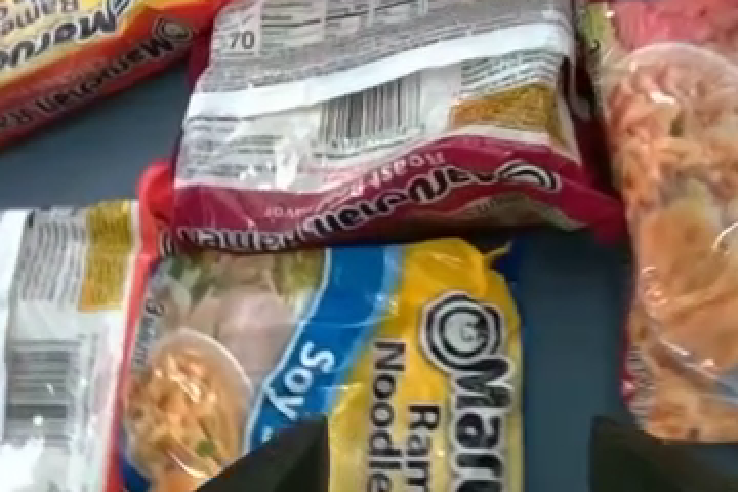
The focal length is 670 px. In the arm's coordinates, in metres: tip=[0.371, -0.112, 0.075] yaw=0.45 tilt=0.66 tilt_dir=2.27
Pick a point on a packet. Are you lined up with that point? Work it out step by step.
Packet: at (363, 333)
Where the gripper would land, going straight down: (482, 467)
Error right in the image ≈ -0.028 m
Error up in the image ≈ 0.034 m
Image right, in the arm's axes = (cos(yaw), sin(yaw)) = (cos(0.45), sin(0.45)) = (0.900, 0.435)
Image up, in the arm's axes = (-sin(yaw), cos(yaw)) = (-0.435, 0.900)
Move = error right · image right + error up · image up = -0.028 · (0.900, 0.435) + 0.034 · (-0.435, 0.900) = (-0.040, 0.018) m
Target = tip + move = (0.371, -0.112) + (-0.040, 0.018) = (0.331, -0.094) m
Length of the move = √((-0.040)² + 0.018²) = 0.044 m
Lined up (within 0.02 m)? 0.044 ≥ 0.02, so no
